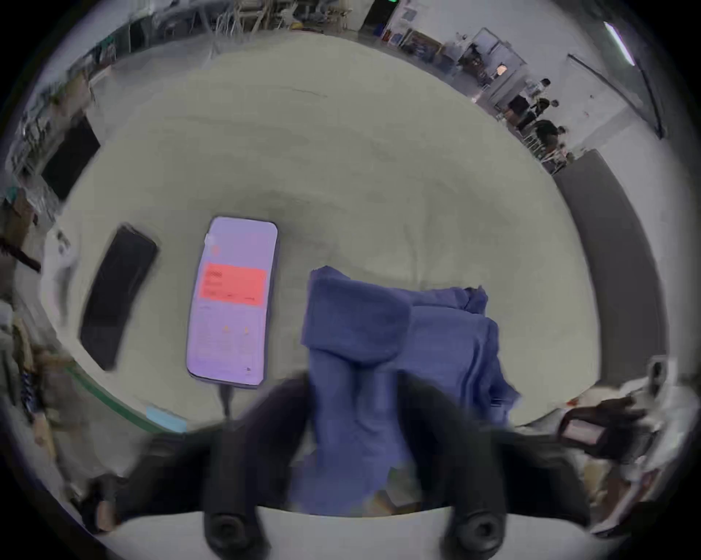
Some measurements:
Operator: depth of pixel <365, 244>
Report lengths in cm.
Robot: Somewhere near 24.4 cm.
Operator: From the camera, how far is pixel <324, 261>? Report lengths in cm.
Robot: 22.6 cm.
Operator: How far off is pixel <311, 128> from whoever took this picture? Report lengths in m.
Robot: That's 0.282 m.
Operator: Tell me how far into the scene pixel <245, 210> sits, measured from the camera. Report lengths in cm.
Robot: Approximately 21.4 cm.
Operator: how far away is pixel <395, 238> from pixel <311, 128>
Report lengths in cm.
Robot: Estimated: 23.7 cm.
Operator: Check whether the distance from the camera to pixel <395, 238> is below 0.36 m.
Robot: yes
